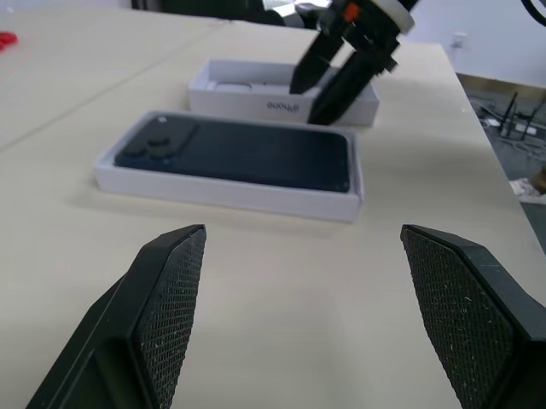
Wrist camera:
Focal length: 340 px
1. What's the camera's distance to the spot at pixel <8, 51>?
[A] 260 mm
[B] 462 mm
[B] 462 mm
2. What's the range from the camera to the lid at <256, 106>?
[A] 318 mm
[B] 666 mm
[A] 318 mm
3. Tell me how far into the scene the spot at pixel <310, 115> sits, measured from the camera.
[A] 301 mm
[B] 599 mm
[A] 301 mm
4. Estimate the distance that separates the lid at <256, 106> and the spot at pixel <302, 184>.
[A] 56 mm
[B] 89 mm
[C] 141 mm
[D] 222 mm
[C] 141 mm
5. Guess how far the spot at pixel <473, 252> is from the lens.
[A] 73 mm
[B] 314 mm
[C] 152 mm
[A] 73 mm
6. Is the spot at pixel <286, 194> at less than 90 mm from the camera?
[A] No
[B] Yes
[A] No
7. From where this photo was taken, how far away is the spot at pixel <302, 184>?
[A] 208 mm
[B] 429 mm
[A] 208 mm
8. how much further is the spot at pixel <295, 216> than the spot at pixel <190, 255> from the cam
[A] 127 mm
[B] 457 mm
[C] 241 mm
[A] 127 mm
